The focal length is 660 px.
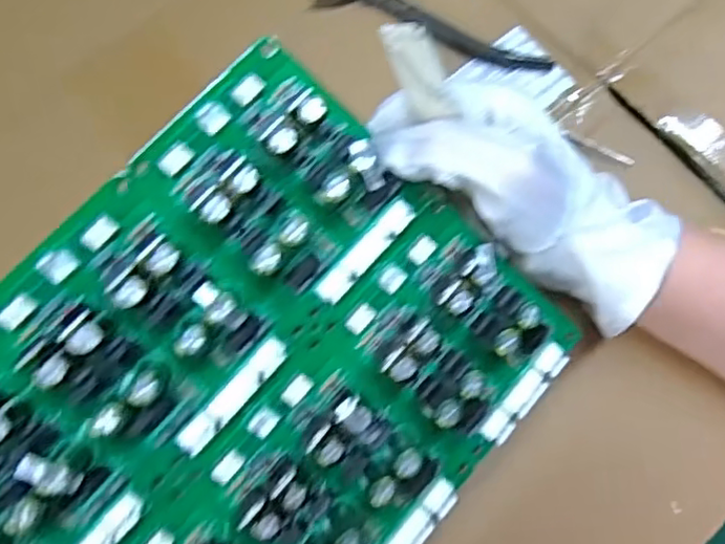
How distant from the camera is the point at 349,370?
10.65 inches

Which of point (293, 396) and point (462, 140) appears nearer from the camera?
point (462, 140)

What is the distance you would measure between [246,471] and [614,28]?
30.1 cm

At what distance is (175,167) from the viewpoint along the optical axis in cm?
25.0

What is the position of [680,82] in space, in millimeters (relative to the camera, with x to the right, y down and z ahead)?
(182, -108, 341)

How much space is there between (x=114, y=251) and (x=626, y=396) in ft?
0.769

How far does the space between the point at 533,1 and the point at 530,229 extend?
0.203 meters

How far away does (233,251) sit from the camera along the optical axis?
25.7cm

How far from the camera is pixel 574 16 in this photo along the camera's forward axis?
367mm

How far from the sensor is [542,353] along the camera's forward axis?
0.902 feet

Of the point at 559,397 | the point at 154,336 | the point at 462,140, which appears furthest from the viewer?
the point at 559,397

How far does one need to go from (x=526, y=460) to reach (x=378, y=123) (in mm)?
183

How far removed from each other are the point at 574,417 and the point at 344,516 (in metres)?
0.124

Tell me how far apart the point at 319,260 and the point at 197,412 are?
69 mm

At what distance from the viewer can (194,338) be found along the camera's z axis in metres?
0.242

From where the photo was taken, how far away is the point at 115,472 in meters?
0.265

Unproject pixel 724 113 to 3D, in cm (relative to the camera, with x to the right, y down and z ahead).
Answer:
(20.4, -8.8, 33.2)

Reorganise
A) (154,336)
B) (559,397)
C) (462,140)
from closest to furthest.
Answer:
(462,140)
(154,336)
(559,397)

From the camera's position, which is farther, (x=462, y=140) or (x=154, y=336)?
(x=154, y=336)

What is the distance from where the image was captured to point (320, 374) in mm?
269

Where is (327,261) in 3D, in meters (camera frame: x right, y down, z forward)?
(-0.011, -0.005, 0.262)

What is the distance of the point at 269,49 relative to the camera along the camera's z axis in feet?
0.821
